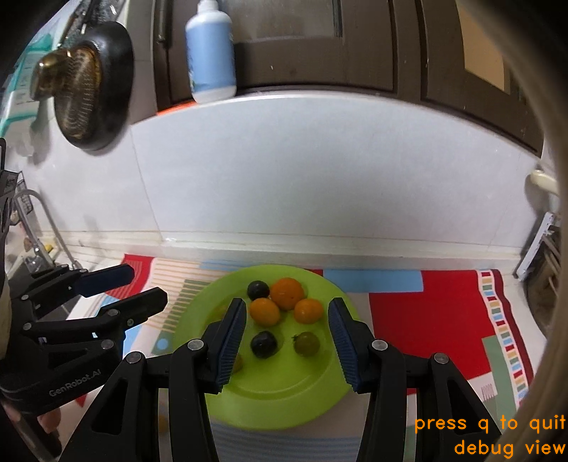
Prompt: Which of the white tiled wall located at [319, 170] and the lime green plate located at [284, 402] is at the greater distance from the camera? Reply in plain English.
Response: Depth comparison of the white tiled wall located at [319, 170] and the lime green plate located at [284, 402]: the farther is the white tiled wall.

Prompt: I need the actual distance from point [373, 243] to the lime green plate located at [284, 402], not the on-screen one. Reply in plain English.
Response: The distance of point [373, 243] from the lime green plate located at [284, 402] is about 23.5 cm.

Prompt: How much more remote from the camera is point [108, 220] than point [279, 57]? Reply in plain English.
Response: The depth offset of point [108, 220] relative to point [279, 57] is 11.8 cm.

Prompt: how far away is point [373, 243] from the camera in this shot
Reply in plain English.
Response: The range from the camera to point [373, 243] is 29.6 cm.

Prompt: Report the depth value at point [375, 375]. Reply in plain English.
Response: Seen from the camera, point [375, 375] lies at a depth of 6.4 cm.

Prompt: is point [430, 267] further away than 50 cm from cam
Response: no

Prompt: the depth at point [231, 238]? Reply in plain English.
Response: The distance between the lens and point [231, 238] is 31.9 cm.

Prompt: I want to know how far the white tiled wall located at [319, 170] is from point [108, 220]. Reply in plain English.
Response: The 3D distance between the white tiled wall located at [319, 170] and point [108, 220] comes to 41.1 cm.

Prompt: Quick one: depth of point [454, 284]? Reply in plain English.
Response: Seen from the camera, point [454, 284] lies at a depth of 27.1 cm.

